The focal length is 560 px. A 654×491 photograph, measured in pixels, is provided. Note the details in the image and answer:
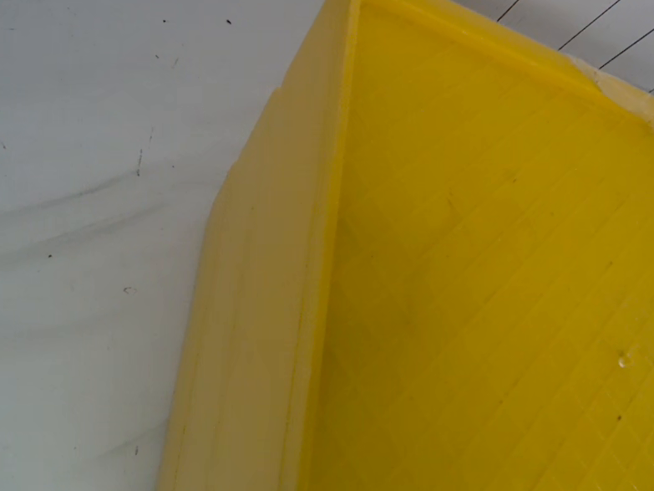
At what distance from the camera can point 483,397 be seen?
0.140 m

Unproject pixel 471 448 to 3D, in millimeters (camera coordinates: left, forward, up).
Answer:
(-36, 135, -46)

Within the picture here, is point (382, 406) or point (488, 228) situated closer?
point (382, 406)

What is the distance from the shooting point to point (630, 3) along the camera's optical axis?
18.14 inches

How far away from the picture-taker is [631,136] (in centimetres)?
18.4

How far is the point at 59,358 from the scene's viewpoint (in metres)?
0.307

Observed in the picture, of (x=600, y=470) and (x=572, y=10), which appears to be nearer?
(x=600, y=470)

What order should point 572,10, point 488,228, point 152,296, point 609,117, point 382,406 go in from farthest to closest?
point 572,10 > point 152,296 > point 609,117 > point 488,228 > point 382,406

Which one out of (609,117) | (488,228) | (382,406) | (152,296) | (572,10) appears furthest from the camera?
(572,10)

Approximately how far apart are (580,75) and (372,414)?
0.407 feet

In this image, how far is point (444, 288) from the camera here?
0.143 metres

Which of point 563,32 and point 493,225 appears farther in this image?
point 563,32

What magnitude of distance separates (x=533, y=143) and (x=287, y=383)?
100 millimetres

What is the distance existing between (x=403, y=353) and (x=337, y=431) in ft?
0.077

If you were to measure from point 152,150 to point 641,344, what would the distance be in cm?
28.2

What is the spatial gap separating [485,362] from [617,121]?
0.099 m

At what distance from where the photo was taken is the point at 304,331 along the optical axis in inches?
4.89

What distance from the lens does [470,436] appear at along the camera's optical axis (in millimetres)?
136

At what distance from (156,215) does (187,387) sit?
0.350 feet

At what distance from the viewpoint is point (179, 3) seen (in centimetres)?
37.5

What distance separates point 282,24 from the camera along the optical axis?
0.400m

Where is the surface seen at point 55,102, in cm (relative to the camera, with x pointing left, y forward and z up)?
(15.1, 33.4, 7.7)

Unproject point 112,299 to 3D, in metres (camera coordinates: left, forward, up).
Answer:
(0.114, 0.322, -0.026)
